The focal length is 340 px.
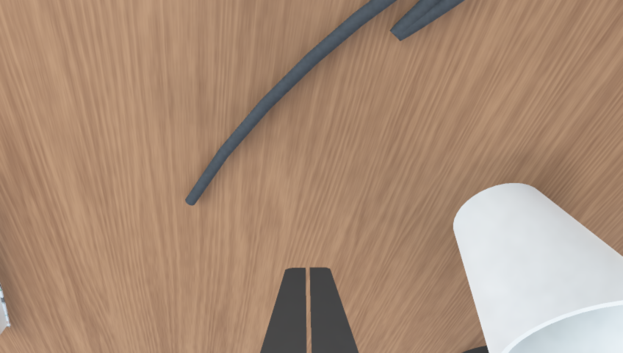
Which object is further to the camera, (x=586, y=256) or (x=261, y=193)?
(x=261, y=193)

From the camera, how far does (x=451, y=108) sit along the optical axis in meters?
0.170

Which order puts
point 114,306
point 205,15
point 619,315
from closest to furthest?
point 205,15
point 619,315
point 114,306

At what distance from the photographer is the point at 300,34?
0.484 feet

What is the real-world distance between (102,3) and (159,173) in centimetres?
8.5

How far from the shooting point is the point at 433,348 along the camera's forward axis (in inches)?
12.32

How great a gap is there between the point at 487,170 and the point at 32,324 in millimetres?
351

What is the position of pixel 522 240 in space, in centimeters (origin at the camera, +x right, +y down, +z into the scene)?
(10.0, 3.0, 16.3)

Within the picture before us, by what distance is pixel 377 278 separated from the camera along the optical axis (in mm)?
249

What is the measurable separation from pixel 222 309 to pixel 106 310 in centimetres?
8.9

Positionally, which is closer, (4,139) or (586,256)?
(586,256)

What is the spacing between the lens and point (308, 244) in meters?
0.226

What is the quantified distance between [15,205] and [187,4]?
0.528ft

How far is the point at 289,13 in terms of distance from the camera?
142 millimetres

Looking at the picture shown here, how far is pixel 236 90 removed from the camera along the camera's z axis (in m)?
0.162

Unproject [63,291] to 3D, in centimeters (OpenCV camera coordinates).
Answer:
(-17.9, 8.3, 24.8)

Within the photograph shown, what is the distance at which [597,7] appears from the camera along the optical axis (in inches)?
5.69
